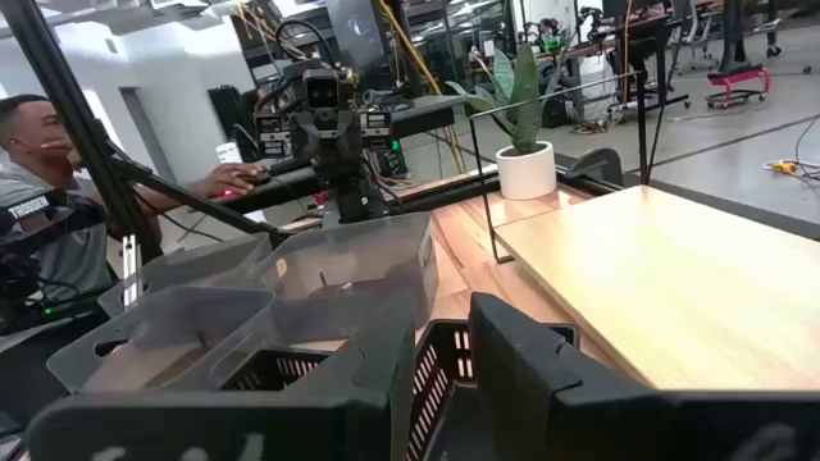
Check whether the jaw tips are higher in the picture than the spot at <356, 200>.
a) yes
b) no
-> b) no
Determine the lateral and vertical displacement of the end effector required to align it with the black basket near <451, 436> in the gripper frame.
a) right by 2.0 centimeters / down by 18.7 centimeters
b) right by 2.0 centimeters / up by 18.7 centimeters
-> a) right by 2.0 centimeters / down by 18.7 centimeters
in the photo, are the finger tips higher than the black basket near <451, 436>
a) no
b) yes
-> b) yes
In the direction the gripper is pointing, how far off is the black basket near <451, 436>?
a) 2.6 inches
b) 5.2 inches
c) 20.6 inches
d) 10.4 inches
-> b) 5.2 inches
